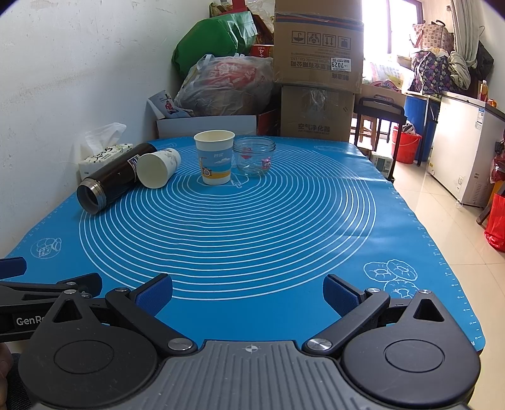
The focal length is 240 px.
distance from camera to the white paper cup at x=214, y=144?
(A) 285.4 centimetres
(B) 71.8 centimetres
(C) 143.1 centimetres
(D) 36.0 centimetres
D
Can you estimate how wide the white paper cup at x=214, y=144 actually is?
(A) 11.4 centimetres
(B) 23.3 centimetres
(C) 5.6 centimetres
C
